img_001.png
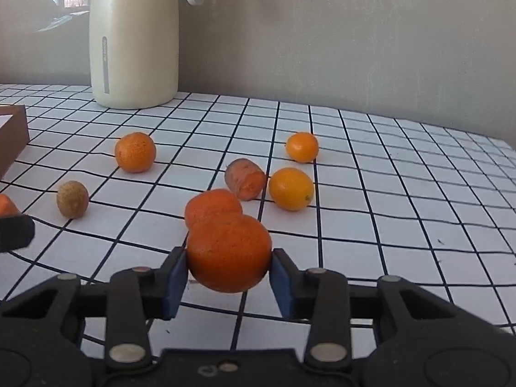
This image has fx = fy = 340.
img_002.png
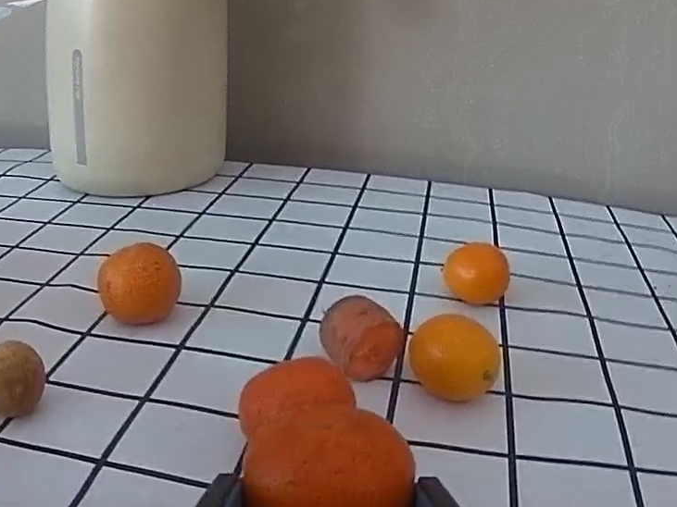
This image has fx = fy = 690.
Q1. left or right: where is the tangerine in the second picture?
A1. Left

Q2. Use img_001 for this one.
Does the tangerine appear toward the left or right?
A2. Left

